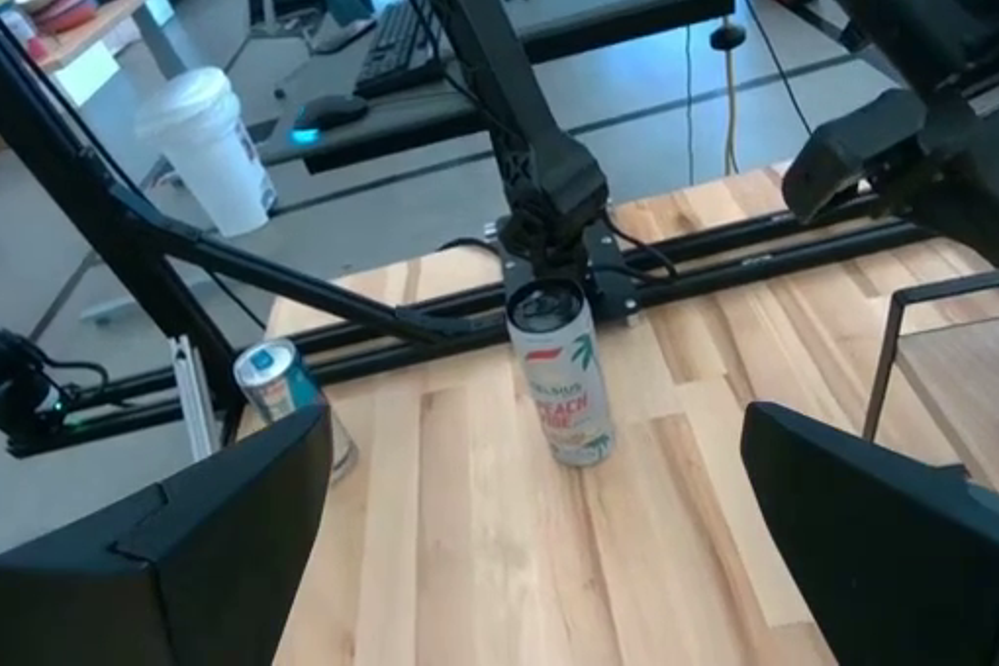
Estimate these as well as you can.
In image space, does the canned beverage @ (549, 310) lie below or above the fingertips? The canned beverage @ (549, 310) appears above the fingertips in the shot.
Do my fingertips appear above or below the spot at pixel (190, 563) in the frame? In the frame, the fingertips are above the spot at pixel (190, 563).
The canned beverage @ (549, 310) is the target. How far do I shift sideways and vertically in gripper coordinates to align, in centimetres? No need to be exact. It's 3cm to the right and 9cm down.
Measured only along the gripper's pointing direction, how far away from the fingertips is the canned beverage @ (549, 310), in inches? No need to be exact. About 12in.
